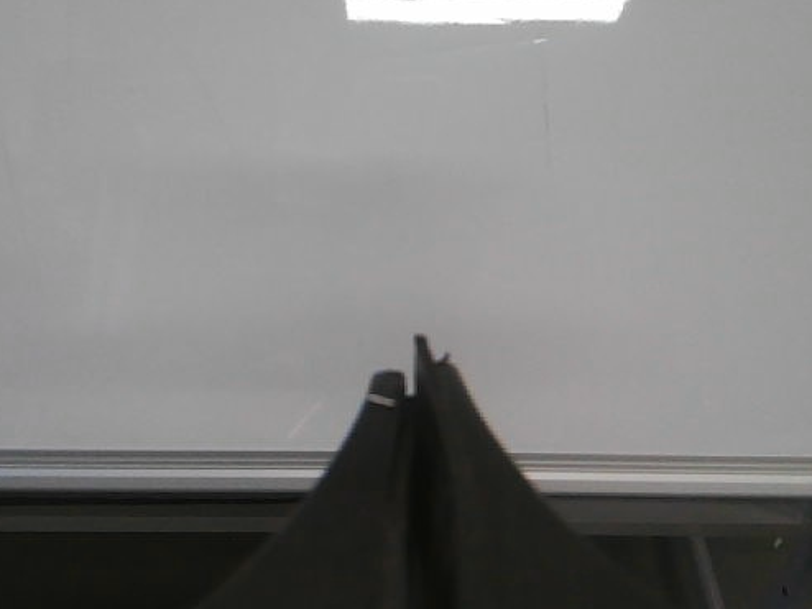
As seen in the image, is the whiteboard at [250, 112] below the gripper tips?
No.

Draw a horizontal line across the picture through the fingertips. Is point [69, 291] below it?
No.

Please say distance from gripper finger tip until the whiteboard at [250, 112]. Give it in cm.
Around 24.1 cm to the whiteboard at [250, 112].

